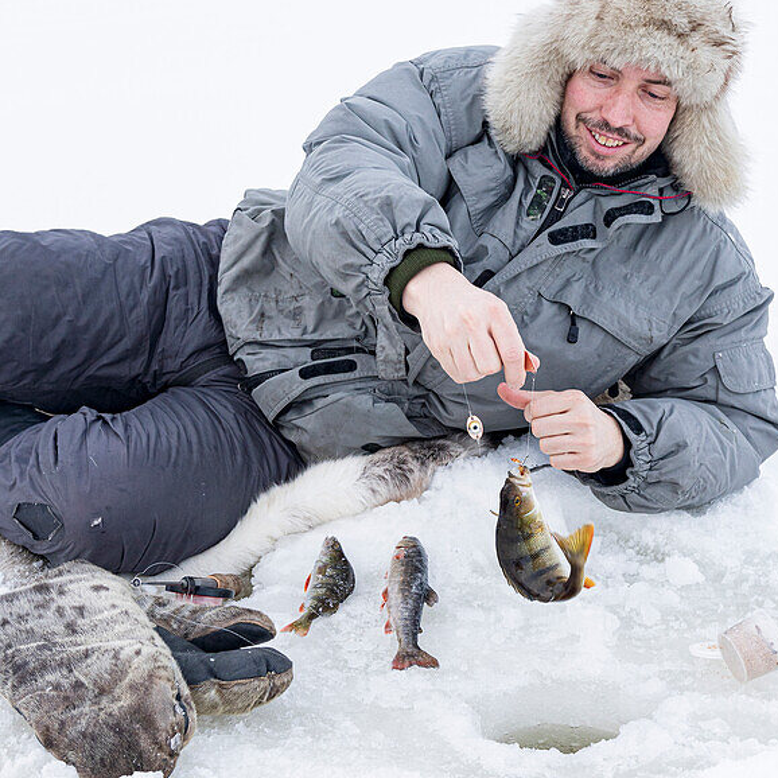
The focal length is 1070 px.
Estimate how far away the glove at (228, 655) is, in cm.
215.4
